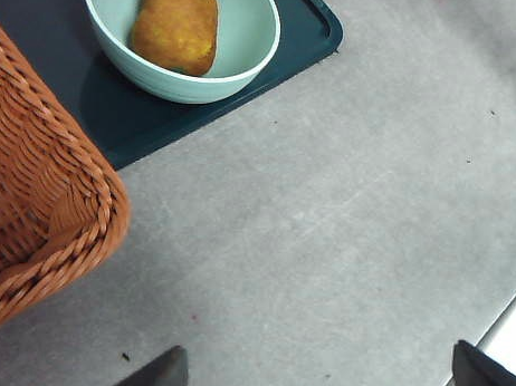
<question>Which lateral side of the teal-green bowl at pixel x=248, y=26, as seen in the photo, are the fingertips on?</question>
<answer>right</answer>
<question>right or left: the brown wicker basket at pixel x=44, y=210 position relative to gripper in the photo?</question>
<answer>left</answer>
<question>Does the brown wicker basket at pixel x=44, y=210 need to move down or up in the image so that it reaches the dark tray at pixel x=37, y=3?</question>
<answer>up</answer>
